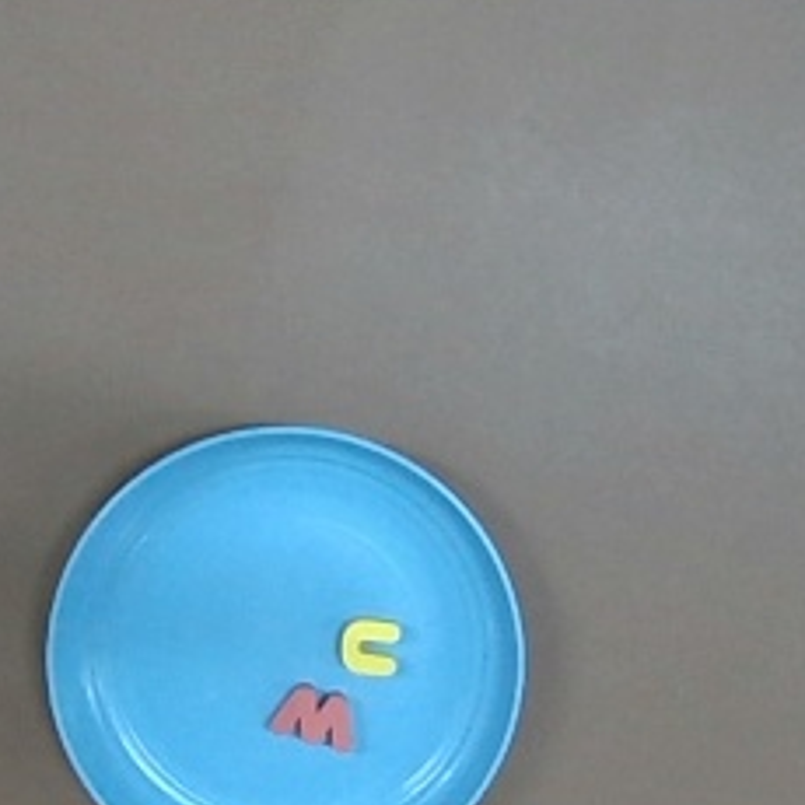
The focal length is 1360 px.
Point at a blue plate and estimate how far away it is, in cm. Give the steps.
Location: (288, 642)
Edge pixels: (50, 661), (523, 661)
Apparent size = 523 - 50 = 473 px
Real size: about 19.7 cm
Depth = focal length * real size / apparent size = 1360 * 19.7 / 473 = 56.6 cm
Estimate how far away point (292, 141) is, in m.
0.571
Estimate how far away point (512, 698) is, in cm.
56.3
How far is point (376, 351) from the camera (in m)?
0.576
